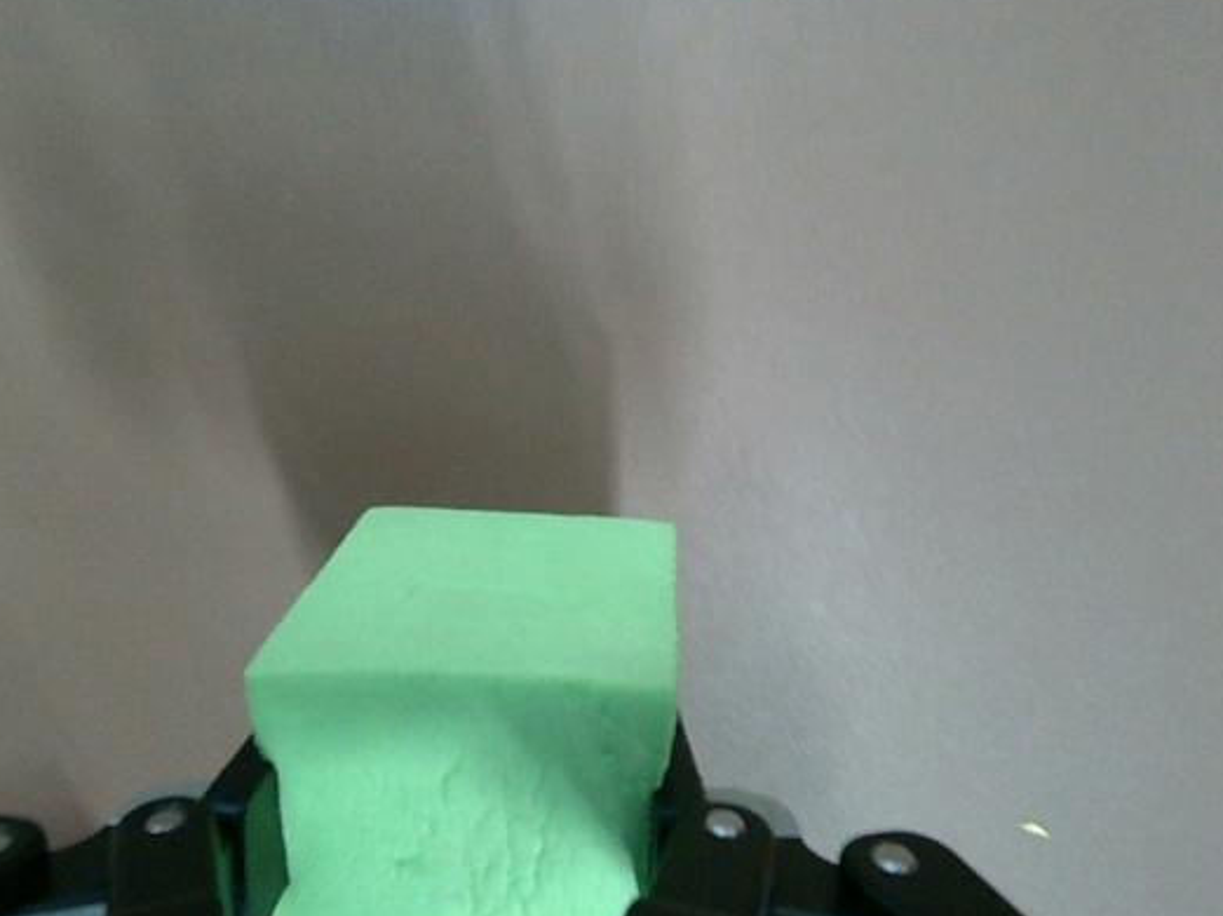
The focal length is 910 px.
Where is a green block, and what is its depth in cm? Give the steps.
Position in the image: (465, 687)
Edges: (259, 743), (670, 743)
Apparent span = 670 - 259 = 411 px
Actual span ~ 5.7 cm
Distance = focal length * actual span / apparent span = 910 * 5.7 / 411 = 12.6 cm
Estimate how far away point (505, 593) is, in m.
0.143
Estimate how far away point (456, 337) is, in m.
0.205
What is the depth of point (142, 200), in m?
0.202
